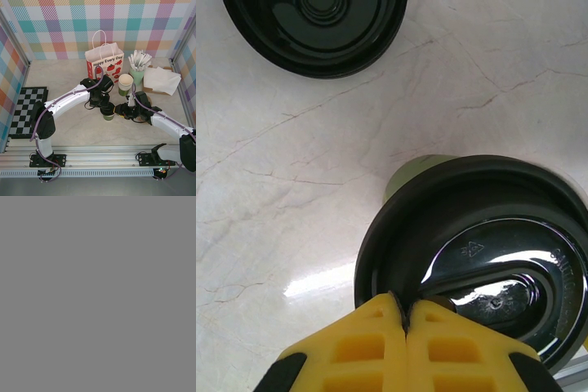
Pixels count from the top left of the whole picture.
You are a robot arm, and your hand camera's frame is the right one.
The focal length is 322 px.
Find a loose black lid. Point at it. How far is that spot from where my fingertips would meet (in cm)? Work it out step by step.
Where the fingertips would meet: at (408, 318), depth ≈ 9.3 cm
Loose black lid: at (316, 33), depth ≈ 17.3 cm
Forward = object depth − fingertip depth = 17.3 − 9.3 = 8.0 cm
Right of the fingertips ≈ -4.9 cm
Down from the fingertips ≈ -12.4 cm
Straight-line distance = √(forward² + right² + down²) = √(8.0² + (-4.9)² + (-12.4)²) = 15.5 cm
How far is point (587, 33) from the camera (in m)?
0.21
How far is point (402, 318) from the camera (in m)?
0.08
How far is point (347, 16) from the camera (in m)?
0.17
